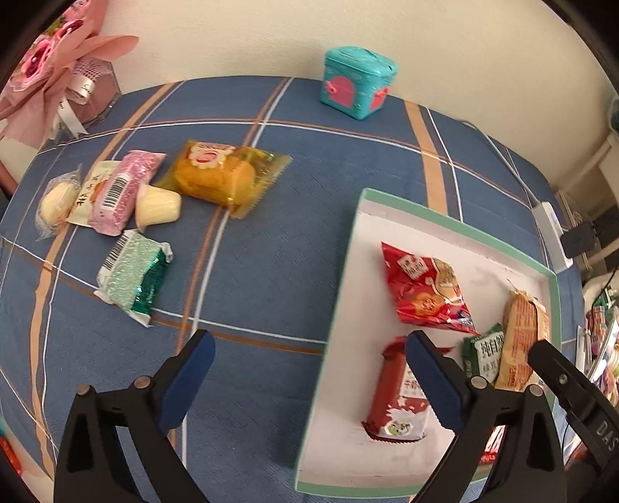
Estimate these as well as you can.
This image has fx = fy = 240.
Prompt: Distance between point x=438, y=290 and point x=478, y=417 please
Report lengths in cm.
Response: The distance is about 9.8cm.

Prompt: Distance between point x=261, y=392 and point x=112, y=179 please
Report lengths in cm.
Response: The distance is about 23.9cm.

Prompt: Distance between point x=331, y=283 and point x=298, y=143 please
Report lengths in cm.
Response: The distance is about 15.7cm.

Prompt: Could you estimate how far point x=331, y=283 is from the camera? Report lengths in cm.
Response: Estimated at 18.3cm.

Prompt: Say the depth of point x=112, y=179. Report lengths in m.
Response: 0.164m or so.

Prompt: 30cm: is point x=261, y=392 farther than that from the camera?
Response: no

